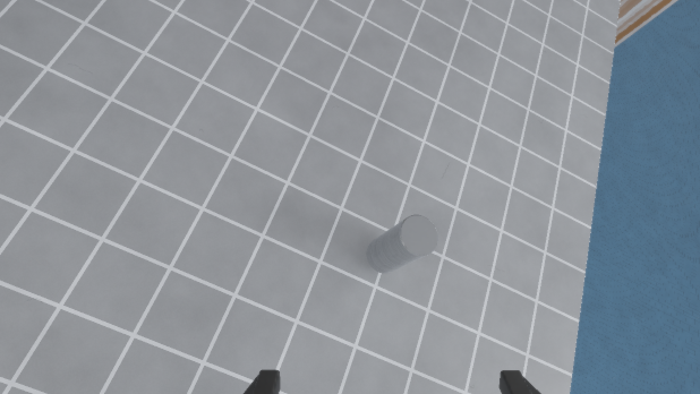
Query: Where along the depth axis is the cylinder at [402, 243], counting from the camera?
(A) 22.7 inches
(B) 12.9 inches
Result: (B) 12.9 inches
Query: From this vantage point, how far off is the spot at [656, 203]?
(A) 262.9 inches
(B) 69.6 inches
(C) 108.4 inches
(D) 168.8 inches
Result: (B) 69.6 inches
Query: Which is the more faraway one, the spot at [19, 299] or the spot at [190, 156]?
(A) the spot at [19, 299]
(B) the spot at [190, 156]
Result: (B) the spot at [190, 156]
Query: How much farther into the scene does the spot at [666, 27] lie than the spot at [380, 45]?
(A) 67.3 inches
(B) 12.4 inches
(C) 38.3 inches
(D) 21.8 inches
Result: (A) 67.3 inches
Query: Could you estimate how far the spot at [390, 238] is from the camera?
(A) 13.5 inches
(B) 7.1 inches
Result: (A) 13.5 inches
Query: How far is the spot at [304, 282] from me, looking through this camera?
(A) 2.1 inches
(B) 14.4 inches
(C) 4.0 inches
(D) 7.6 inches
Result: (B) 14.4 inches
